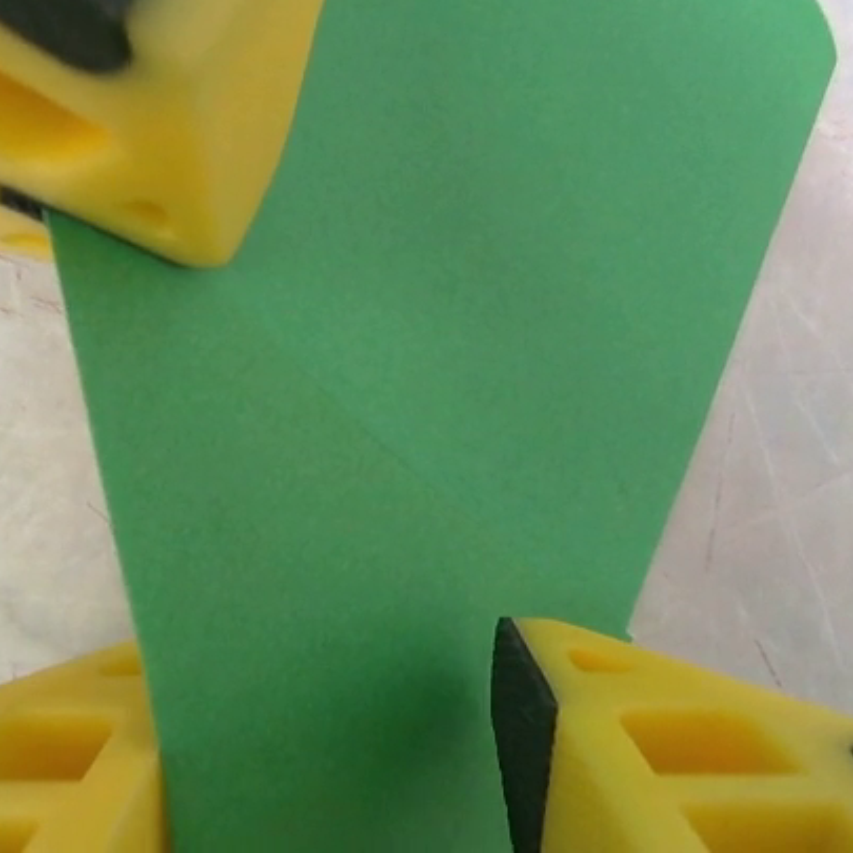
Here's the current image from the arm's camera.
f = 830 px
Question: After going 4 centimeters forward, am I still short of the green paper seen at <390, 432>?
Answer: no

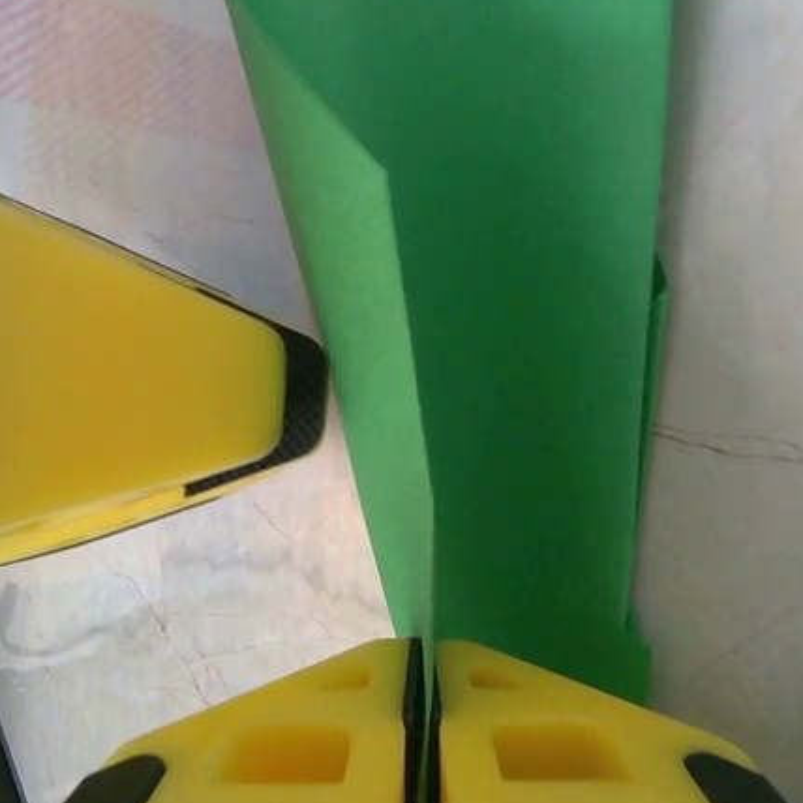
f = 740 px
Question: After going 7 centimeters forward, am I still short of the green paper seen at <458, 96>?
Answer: no

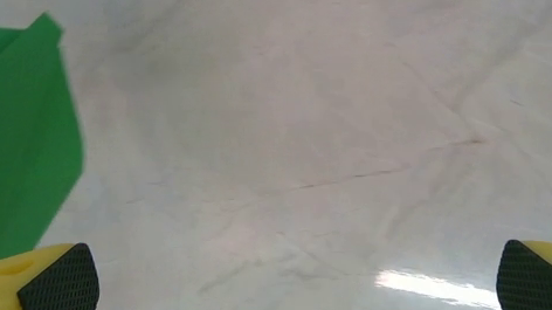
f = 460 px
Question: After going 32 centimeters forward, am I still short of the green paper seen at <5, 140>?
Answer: no

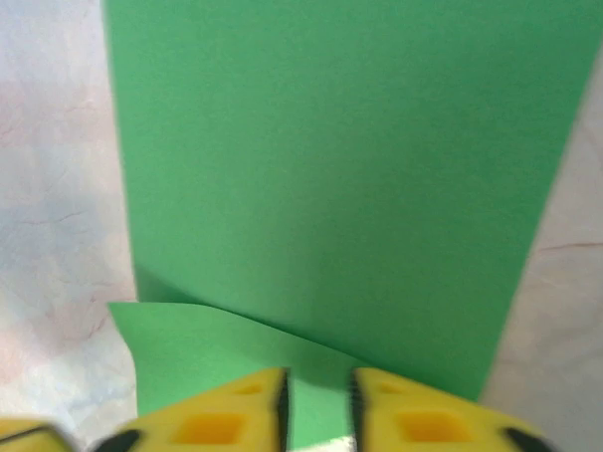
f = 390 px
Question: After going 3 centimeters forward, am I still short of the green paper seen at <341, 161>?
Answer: no

